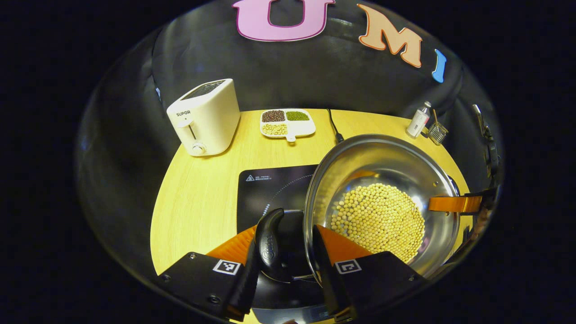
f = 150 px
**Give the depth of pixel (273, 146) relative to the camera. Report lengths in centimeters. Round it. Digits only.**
35

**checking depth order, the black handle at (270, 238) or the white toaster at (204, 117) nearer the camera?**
black handle

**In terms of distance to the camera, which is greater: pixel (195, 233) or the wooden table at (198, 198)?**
wooden table at (198, 198)

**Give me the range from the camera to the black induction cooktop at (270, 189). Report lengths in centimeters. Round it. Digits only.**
22

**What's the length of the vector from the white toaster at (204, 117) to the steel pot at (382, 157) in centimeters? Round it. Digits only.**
33

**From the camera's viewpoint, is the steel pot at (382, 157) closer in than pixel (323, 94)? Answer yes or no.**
Yes.

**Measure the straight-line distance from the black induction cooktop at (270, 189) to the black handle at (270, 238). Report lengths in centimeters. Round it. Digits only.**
11

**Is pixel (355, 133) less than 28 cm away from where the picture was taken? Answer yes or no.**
No.

